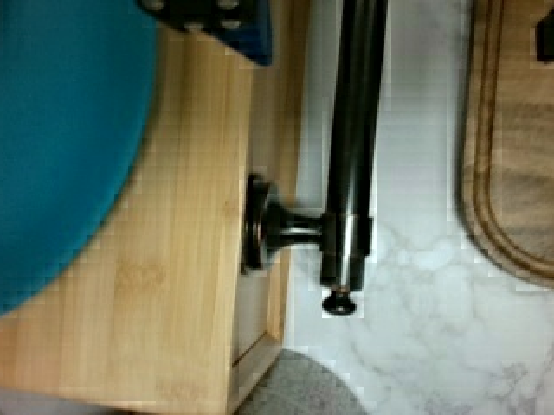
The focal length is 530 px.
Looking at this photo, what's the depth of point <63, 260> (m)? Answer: Approximately 0.210 m
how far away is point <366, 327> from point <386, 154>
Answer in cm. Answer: Approximately 10.9 cm
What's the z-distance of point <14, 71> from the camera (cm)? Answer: Approximately 22.9 cm
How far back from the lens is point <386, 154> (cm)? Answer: Approximately 33.2 cm
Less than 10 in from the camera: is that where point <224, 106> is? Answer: Yes
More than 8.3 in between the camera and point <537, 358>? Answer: Yes
